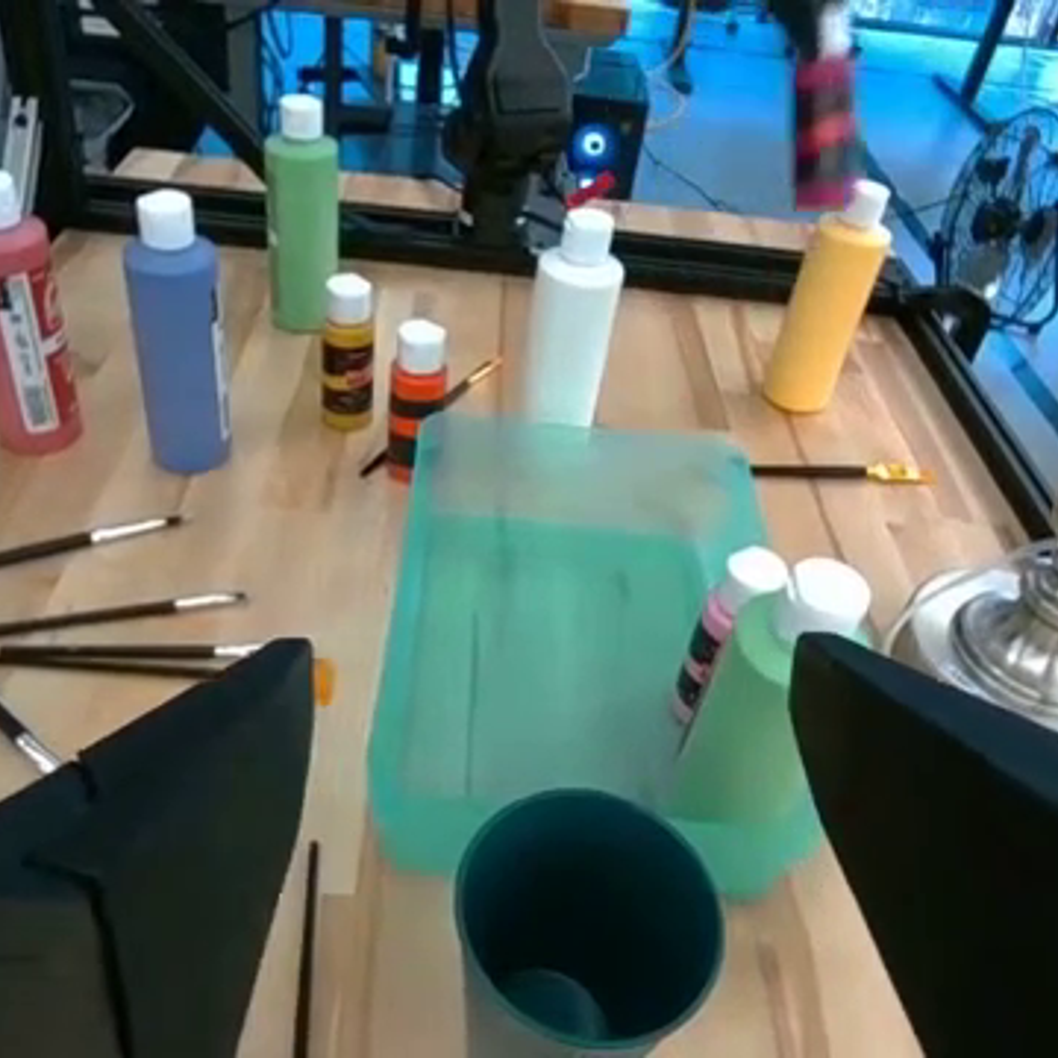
In the camera image, the pink paint bottle at (756,568) is absent from which side of the small paint bottle at (415,401): right or left?
Left

If a push sent the small paint bottle at (415,401) sliding toward the pink paint bottle at (756,568), which direction would it head from the camera's viewpoint, right or left?
Right

Where would you grab the purple bottle at (168,254), its left or right side, to pull it in toward the middle of the image?
Right

